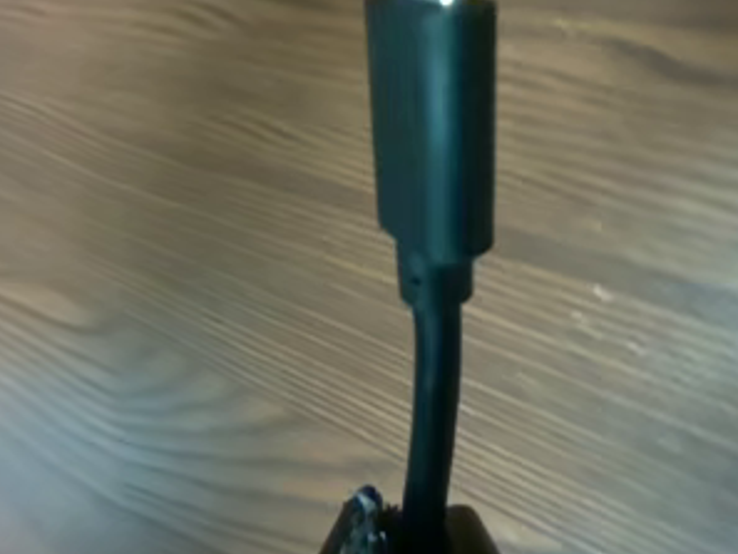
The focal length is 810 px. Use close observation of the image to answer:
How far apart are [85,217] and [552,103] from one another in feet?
0.845

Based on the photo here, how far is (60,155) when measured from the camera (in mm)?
434

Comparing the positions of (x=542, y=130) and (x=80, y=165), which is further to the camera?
(x=80, y=165)

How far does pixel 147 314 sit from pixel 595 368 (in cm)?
21.9

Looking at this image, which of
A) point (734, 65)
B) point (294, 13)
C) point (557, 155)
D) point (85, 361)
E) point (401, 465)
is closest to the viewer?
point (734, 65)

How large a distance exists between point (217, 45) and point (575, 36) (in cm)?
17.3

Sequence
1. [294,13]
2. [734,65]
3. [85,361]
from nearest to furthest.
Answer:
[734,65] < [294,13] < [85,361]

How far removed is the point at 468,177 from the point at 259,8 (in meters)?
0.293

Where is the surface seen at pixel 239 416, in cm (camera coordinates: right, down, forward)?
(-5.3, 5.7, 34.2)

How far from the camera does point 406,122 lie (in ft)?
0.258

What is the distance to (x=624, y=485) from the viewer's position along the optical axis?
239 mm

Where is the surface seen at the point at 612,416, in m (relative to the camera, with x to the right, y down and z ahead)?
(0.074, 0.042, 0.242)

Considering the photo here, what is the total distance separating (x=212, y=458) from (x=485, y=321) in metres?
0.146

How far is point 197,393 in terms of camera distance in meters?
0.358

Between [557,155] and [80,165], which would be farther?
[80,165]

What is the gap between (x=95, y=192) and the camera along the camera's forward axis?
41.3cm

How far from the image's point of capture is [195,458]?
1.173 ft

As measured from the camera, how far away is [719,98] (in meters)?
0.225

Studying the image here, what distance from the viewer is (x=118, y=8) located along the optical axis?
0.410 m

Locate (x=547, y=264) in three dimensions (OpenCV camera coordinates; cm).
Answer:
(5.8, -0.4, 25.8)

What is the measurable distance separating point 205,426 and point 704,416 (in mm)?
212

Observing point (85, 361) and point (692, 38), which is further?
point (85, 361)

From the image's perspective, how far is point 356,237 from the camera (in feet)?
1.009
